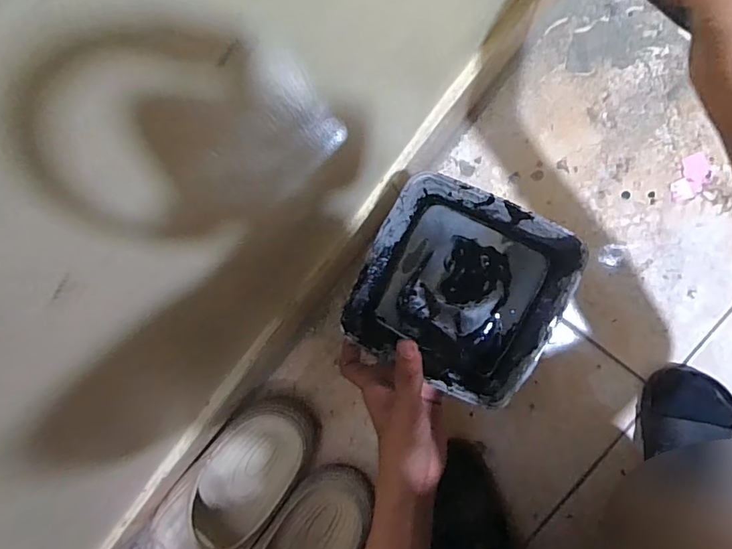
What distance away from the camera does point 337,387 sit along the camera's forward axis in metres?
0.615

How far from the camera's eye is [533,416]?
0.565 m

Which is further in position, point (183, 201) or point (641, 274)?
point (641, 274)

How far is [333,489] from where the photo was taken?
1.975 feet

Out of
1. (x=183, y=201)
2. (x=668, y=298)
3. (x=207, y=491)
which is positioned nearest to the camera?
(x=183, y=201)

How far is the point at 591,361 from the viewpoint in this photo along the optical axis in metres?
0.558

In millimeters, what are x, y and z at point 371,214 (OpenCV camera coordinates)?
(6, -60, 497)

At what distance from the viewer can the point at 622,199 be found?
548 millimetres

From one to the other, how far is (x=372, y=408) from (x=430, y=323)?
106mm

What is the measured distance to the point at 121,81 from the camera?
0.129 metres

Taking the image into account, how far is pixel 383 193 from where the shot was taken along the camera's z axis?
494 millimetres

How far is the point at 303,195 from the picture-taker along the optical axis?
312 mm

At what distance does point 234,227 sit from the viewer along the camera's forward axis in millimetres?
254

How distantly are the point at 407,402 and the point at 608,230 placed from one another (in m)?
0.332

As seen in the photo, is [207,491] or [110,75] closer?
[110,75]

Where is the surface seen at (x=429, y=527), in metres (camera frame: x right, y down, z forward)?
(0.056, 0.221, 0.417)

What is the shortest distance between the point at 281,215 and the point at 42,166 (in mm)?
181

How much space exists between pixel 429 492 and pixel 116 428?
261 mm

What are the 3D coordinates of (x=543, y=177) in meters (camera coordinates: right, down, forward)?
(0.205, -0.111, 0.559)

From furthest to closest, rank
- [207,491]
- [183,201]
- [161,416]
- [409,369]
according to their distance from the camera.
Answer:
[207,491], [161,416], [409,369], [183,201]

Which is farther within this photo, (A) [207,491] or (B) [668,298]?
(A) [207,491]

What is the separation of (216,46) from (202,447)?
572 mm

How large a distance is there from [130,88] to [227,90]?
4.1cm
